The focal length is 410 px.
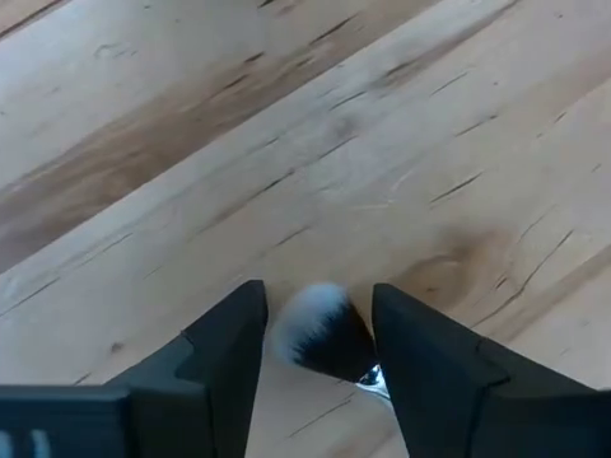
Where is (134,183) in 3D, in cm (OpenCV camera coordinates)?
(-3.6, -0.9, 8.4)

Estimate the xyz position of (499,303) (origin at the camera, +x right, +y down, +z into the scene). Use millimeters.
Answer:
(47, 18, 102)

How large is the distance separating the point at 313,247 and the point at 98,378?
0.184 feet

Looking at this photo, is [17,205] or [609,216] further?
[609,216]

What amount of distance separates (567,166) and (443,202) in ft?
0.102

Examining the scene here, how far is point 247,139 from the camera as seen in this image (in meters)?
0.087

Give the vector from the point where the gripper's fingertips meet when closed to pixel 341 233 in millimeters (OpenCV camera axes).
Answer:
(3, -19, -16)

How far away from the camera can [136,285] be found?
0.284 feet

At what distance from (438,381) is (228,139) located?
0.062 metres

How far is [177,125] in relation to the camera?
0.277 feet

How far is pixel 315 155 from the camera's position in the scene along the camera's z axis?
0.296 feet

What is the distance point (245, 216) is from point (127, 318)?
0.111 ft

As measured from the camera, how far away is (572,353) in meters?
0.107

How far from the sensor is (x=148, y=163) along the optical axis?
0.084 metres

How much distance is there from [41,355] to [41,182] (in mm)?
38

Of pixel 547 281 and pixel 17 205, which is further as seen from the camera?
pixel 547 281

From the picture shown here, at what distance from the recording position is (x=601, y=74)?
0.319 feet

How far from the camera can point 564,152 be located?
0.323 ft

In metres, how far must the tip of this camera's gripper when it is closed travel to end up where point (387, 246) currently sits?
0.025

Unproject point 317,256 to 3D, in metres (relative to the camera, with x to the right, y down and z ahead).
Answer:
(0.003, 0.006, 0.094)

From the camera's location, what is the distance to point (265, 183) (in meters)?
0.089

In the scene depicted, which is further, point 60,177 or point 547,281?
point 547,281

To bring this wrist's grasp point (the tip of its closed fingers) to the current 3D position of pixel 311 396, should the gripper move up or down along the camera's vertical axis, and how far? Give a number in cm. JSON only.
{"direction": "down", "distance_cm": 2.0}

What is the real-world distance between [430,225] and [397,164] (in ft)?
0.054

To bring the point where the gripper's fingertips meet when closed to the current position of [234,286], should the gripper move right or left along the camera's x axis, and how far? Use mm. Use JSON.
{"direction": "left", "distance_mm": 21}
